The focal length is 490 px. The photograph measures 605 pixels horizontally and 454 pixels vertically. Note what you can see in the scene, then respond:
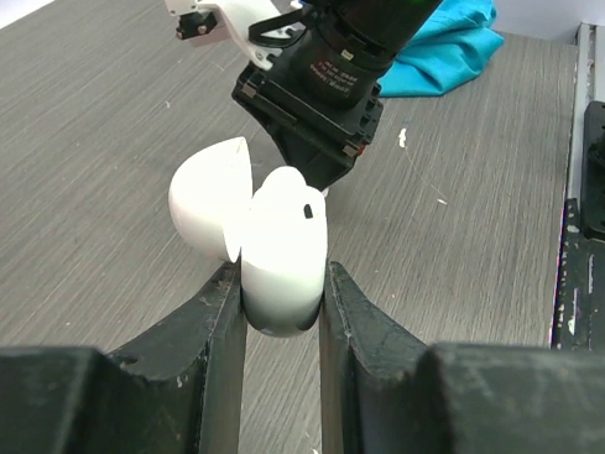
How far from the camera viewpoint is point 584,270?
1.213 ft

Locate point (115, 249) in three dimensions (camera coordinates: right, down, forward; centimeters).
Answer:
(-14.5, 1.7, 37.3)

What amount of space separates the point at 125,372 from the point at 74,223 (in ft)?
1.27

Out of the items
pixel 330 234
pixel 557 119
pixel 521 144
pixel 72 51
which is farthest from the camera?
pixel 72 51

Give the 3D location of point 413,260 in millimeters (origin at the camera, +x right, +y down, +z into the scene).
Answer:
(84, 25, 373)

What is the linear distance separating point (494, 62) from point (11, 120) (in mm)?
544

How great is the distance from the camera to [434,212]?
408mm

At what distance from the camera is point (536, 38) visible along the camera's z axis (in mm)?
623

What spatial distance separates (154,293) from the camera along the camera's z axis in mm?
346

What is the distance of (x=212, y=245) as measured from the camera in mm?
110

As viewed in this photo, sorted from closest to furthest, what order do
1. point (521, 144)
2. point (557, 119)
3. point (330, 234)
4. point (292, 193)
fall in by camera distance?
point (292, 193) < point (330, 234) < point (521, 144) < point (557, 119)

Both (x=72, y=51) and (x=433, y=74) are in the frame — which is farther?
(x=72, y=51)

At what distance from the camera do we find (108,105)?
0.50m

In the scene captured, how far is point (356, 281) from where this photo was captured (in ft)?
1.18

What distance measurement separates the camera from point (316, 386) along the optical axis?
303 mm

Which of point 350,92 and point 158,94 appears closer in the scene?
point 350,92

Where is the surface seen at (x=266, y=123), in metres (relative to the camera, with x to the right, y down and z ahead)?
(-0.026, -0.075, 0.347)

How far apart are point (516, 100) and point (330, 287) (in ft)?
1.60

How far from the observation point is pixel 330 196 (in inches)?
16.44

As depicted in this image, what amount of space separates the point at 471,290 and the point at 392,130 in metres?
0.19

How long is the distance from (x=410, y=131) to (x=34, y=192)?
1.161ft

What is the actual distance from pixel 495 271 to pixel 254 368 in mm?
193
